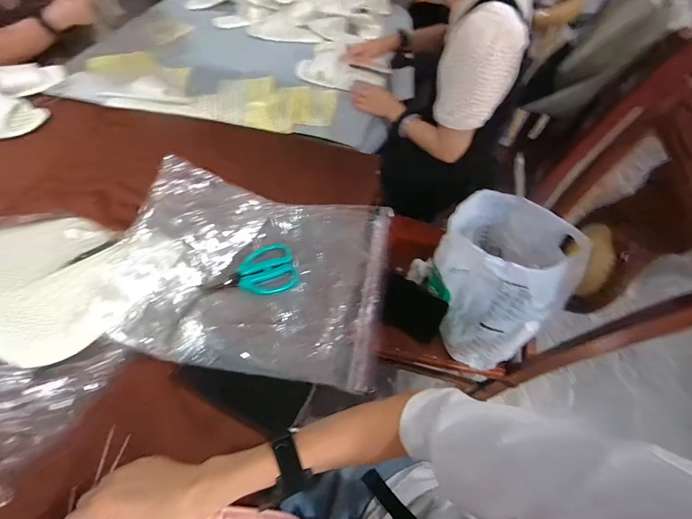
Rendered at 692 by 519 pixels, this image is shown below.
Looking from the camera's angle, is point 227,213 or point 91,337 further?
point 227,213

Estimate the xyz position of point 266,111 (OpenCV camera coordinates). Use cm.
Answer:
(-21.9, -40.8, 96.4)

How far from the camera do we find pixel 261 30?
1.26 metres

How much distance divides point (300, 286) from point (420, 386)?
0.84 meters

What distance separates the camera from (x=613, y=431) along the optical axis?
1.16 m

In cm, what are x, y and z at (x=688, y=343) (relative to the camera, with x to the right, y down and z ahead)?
(118.1, 29.1, 120.7)

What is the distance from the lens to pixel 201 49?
1252 mm

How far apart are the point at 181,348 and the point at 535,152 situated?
119.0cm

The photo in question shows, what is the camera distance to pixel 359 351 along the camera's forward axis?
1.511ft

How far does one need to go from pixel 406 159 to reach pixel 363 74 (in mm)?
289

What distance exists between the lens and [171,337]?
46.4 centimetres

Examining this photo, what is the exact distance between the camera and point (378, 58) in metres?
1.09

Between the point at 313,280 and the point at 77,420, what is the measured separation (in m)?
0.33

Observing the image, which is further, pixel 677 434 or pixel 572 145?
pixel 677 434

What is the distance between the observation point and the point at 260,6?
4.301 ft

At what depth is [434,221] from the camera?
1.15m

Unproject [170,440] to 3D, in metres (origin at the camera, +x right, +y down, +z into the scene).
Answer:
(-0.230, 0.237, 0.458)

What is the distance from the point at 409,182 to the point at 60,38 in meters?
1.14

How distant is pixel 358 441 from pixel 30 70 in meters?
1.06

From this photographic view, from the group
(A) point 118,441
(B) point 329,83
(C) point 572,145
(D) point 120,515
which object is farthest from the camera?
(B) point 329,83

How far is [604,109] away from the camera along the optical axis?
865 millimetres

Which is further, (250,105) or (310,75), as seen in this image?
(310,75)

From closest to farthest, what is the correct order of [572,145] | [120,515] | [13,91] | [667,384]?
[120,515], [13,91], [572,145], [667,384]
